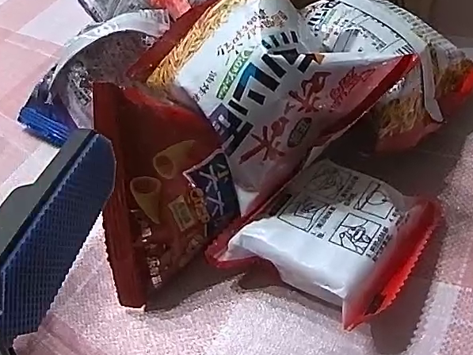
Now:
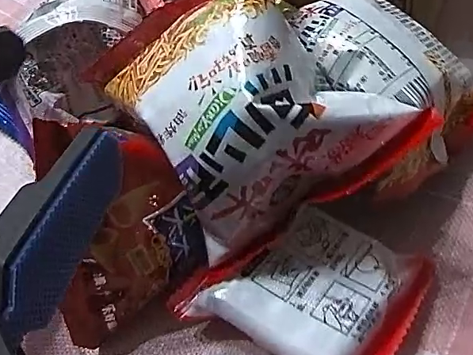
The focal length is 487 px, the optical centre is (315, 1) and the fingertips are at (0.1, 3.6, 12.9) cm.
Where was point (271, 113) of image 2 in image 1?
[282, 60]
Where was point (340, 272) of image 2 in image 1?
[353, 207]
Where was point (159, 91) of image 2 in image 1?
[193, 63]
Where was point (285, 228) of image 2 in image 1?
[302, 168]
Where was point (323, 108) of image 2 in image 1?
[323, 56]
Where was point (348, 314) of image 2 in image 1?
[362, 238]
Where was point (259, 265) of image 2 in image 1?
[283, 206]
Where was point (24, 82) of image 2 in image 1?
[76, 85]
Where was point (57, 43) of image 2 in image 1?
[103, 53]
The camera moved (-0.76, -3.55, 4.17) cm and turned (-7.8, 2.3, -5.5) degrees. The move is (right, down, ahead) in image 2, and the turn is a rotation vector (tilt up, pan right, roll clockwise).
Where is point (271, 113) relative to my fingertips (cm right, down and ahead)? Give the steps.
In image 1: (282, 60)
Lens distortion: small
Corrected for the turn = (282, 60) rotated by (7.8, -2.3, 5.5) degrees = (260, -11)
Disparity in y = -11 − 113 = -124 px
Pixels from centre = -11 − 1 = -12 px
Depth = (focal length × move down − pixels from centre × move ahead) ÷ disparity = (487 × (-3.55) − (-12) × 4.17) ÷ (-124) = (-1728.85 − (-50.04)) ÷ (-124) = -1678.81 ÷ (-124) = 13.5 cm
Right of the camera = (x − centre x) × depth ÷ focal length = (271 − 315) × 13.5 ÷ 487 = -1.2 cm
Down from the camera = (y − centre y) × depth ÷ focal length = (113 − 1) × 13.5 ÷ 487 = 3.1 cm
From the fingertips = (right, down, depth) − fingertips = (-1.2, 3.1, 13.5) − (0.1, 3.6, 12.9) = (-1.3, -0.5, 0.6) cm
Between the fingers? maybe
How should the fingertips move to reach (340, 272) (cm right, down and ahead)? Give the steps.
In image 1: (353, 207)
Lens distortion: too large to triangulate
Depth ≈ 14.7 cm
Right of the camera ≈ 0.9 cm
Down from the camera ≈ 9.2 cm
From the fingertips = (right, down, depth) − fingertips = (0.9, 9.2, 14.7) − (0.1, 3.6, 12.9) = (0.8, 5.6, 1.8) cm
Between the fingers? no
